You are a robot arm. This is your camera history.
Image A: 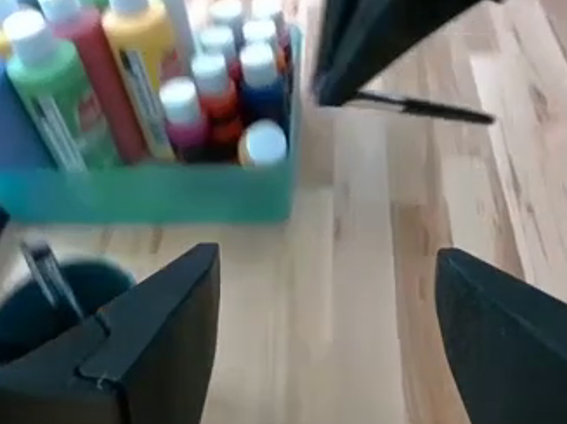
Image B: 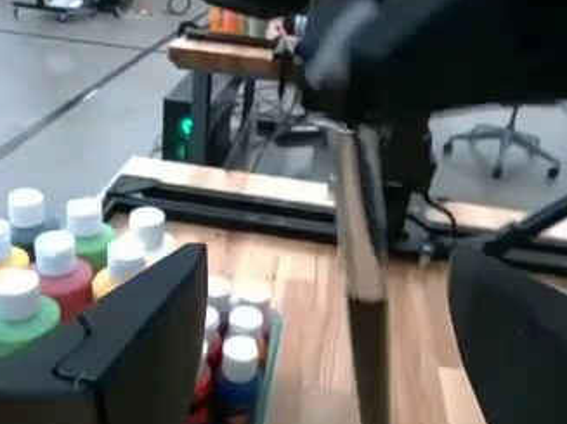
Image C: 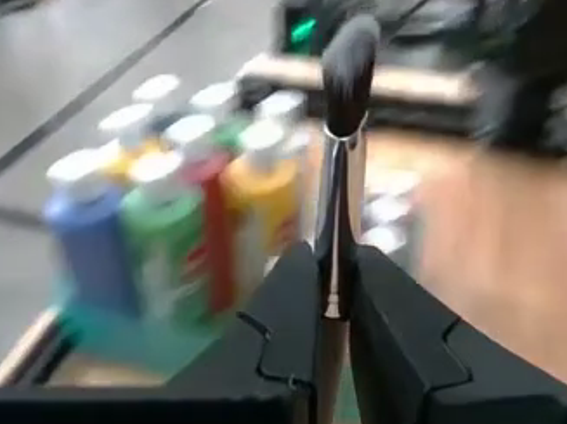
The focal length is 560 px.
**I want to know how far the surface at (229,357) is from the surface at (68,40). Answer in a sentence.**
The distance is about 134.8 in.

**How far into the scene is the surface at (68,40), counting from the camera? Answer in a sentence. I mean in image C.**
The depth is 122.6 in.

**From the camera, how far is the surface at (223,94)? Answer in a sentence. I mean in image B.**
It's roughly 83.5 in from the lens.

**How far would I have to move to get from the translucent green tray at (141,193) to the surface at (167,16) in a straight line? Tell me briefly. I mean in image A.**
Around 5.3 in.

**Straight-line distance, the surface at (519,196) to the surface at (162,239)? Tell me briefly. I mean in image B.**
Roughly 107.7 in.

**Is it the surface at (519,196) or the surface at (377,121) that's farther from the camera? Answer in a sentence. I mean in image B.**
The surface at (519,196) is the farther one.

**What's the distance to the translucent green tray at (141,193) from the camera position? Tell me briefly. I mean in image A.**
Estimated at 16.7 in.

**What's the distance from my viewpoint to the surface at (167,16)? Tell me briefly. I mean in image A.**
Estimated at 16.3 in.

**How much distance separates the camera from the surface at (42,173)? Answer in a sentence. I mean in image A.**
I'd estimate 16.3 in.

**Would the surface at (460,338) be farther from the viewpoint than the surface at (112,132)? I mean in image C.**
no

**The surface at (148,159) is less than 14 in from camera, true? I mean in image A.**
no

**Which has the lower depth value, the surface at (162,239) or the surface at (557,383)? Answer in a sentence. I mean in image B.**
The surface at (557,383) is closer to the camera.

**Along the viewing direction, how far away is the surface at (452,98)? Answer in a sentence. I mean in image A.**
The depth is 20.3 in.

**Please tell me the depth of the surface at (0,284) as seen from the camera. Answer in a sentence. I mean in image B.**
The camera is 13.9 in from the surface at (0,284).

